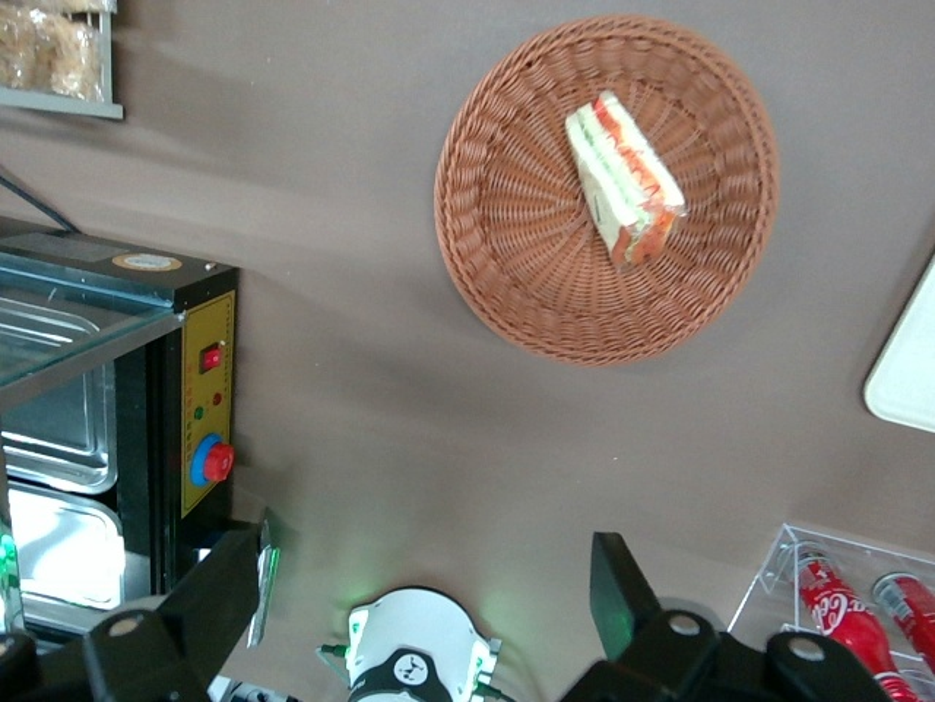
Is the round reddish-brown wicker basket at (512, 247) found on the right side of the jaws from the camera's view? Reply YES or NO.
YES
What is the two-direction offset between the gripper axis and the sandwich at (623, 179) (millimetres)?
right 132 / up 144
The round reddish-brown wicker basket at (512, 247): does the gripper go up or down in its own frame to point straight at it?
up
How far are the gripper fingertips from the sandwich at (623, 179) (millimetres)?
360
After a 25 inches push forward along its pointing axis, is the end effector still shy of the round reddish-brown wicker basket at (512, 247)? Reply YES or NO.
NO
